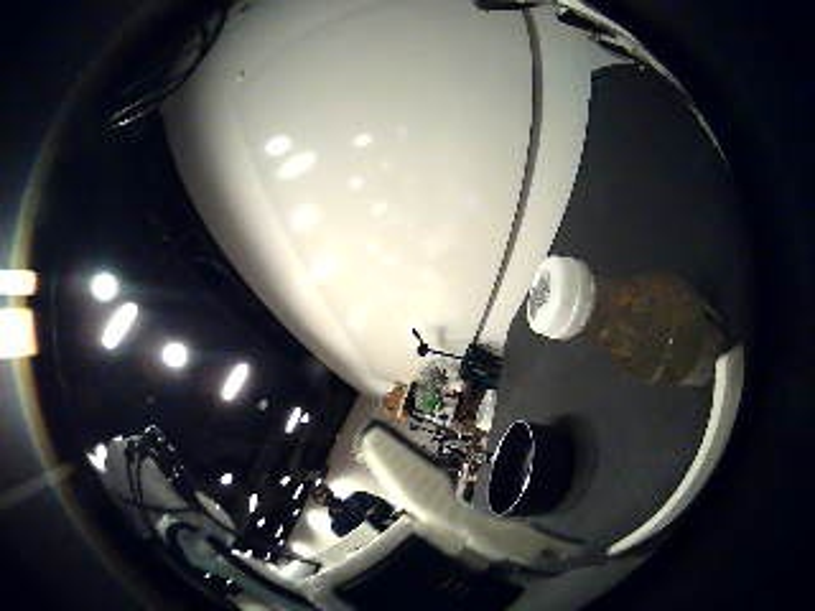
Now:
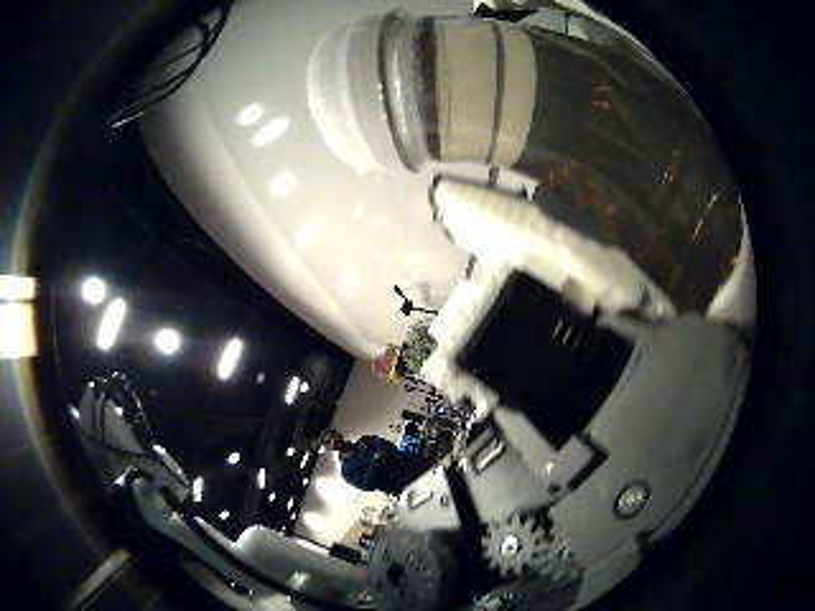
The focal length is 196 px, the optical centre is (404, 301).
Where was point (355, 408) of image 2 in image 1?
[354, 444]
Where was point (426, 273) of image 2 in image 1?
[444, 315]
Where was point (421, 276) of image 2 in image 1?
[438, 318]
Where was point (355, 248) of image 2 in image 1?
[377, 291]
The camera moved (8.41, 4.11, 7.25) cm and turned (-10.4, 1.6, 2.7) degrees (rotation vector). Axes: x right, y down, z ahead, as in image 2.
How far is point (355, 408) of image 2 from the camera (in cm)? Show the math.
Same point in image 1: (354, 444)
Lens distortion: too large to triangulate
Estimated depth ≈ 596.1 cm
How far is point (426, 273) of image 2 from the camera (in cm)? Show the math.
Same point in image 1: (444, 315)
Lens distortion: small
Without the rotation = (444, 315) rotated by (10.4, -1.6, -2.7) degrees = (438, 278)
Parallax in x = 438 - 426 = 12 px
Pixels from centre = 438 - 404 = 34 px
Depth = (focal length × move right - pixels from centre × move ahead) / parallax = (196 × 8.41 - 34 × 7.25) / 12 = (1648.36 - 246.5) / 12 = 1401.86 / 12 = 116.8 cm
